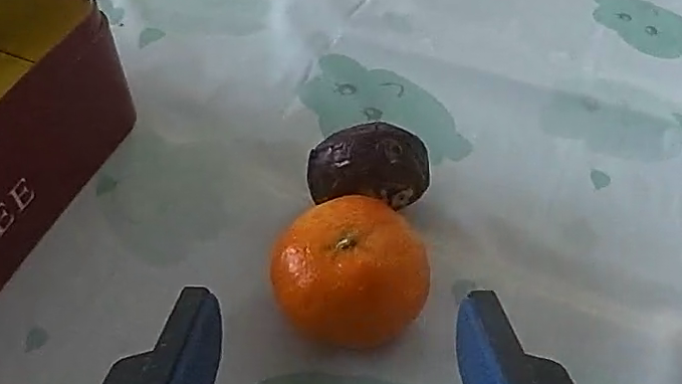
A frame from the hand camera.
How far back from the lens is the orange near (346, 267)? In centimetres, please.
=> ~14.5 cm
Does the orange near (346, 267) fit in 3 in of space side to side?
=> yes
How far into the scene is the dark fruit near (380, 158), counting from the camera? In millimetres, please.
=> ~171 mm
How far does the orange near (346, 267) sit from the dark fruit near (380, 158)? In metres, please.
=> ~0.037 m
